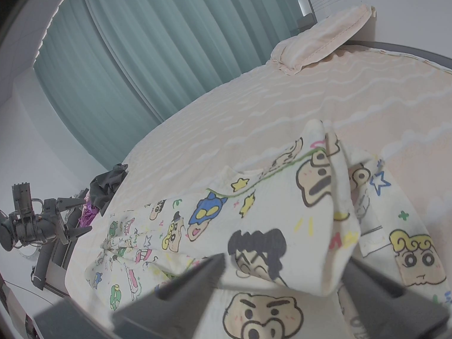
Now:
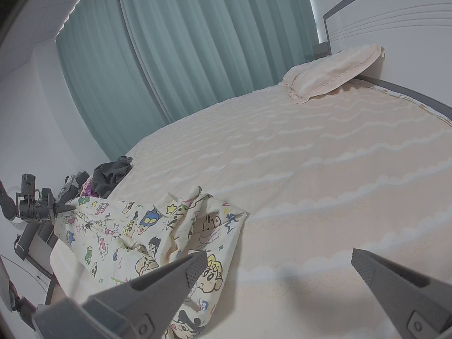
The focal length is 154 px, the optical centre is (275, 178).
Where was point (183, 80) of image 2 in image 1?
[167, 77]
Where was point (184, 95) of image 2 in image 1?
[171, 92]
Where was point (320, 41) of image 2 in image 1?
[304, 14]
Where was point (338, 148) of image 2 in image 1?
[346, 109]
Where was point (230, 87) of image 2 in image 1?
[217, 76]
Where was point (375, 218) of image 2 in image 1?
[412, 182]
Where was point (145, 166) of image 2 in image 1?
[139, 169]
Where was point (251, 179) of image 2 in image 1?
[249, 158]
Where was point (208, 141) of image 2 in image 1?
[198, 129]
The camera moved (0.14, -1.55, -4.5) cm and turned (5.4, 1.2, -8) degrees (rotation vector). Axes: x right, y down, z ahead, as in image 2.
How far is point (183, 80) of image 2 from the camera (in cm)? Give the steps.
Match in image 1: (167, 77)
Lens distortion: too large to triangulate
Estimated depth: about 124.0 cm
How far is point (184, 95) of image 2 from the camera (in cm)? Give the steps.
Match in image 1: (171, 92)
Lens distortion: too large to triangulate
Estimated depth: about 134.5 cm
